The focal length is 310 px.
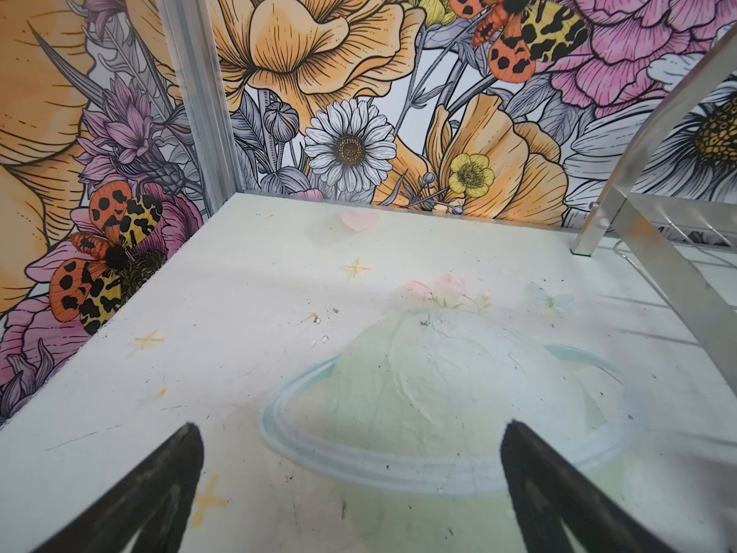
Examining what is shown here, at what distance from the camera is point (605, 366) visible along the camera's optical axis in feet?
0.858

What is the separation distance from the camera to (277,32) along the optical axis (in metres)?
0.357

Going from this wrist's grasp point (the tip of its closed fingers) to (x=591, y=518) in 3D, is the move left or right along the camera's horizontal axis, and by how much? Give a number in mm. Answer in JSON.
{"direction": "right", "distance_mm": 51}

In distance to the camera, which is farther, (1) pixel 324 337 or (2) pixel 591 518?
(1) pixel 324 337

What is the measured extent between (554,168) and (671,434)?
29.4 centimetres

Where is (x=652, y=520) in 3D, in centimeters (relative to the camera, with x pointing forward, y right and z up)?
(18.8, 16.0, -12.9)

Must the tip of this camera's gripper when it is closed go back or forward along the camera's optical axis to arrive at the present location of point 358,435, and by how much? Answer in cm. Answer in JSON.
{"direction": "forward", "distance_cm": 11.4}

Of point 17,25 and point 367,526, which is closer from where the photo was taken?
point 367,526

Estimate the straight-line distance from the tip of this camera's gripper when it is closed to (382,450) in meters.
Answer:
0.123

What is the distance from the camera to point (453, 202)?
17.85 inches

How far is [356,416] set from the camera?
21.8cm

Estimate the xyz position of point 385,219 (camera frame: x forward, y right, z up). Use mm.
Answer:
(410, 20, 72)

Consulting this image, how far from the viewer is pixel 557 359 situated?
26.4cm

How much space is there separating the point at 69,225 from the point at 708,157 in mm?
674

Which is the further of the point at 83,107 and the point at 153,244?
the point at 153,244

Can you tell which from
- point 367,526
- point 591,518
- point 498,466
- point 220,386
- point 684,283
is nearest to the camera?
point 591,518

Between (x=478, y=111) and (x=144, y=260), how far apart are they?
43.2 centimetres

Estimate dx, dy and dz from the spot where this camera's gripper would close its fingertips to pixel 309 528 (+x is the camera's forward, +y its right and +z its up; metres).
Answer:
(0.077, -0.027, -0.081)

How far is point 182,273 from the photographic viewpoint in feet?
1.020

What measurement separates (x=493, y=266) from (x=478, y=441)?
187 millimetres

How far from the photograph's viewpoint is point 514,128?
0.383 metres

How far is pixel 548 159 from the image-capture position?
399 mm

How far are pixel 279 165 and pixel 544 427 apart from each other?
1.415 ft

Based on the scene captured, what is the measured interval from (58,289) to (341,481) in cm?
28.7

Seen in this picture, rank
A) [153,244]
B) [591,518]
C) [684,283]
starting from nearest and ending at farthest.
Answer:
[591,518] < [684,283] < [153,244]

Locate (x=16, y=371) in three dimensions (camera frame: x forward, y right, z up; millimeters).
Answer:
(238, -285, -72)

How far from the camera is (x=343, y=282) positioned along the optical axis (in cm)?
31.6
